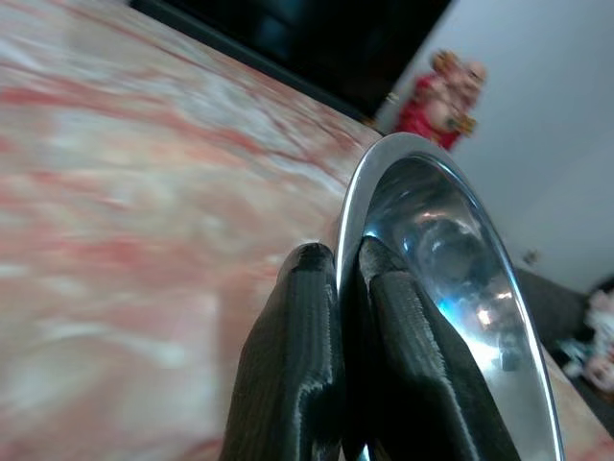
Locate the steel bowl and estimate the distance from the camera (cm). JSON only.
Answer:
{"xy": [451, 278], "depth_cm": 19.8}

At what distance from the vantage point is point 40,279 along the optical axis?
0.21 m

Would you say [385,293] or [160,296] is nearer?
[385,293]

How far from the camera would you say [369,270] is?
8.1cm

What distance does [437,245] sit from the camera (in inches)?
7.53

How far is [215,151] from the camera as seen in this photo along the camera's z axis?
1.410 ft

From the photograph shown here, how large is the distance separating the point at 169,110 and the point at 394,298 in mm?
444

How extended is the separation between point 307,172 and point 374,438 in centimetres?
46.9

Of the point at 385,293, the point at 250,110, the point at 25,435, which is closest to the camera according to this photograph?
the point at 385,293

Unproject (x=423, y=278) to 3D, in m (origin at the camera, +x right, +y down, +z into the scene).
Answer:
(0.056, 0.023, 0.190)

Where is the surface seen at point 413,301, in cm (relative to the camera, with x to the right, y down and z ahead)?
(1.9, 1.3, 6.9)

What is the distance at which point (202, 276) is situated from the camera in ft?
0.92

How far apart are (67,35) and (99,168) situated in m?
0.28

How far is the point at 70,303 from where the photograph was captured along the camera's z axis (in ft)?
0.70

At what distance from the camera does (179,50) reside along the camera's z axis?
0.64 m

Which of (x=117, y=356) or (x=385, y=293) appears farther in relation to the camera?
(x=117, y=356)

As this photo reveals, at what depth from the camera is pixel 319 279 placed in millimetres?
72

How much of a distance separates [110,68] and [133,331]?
369mm
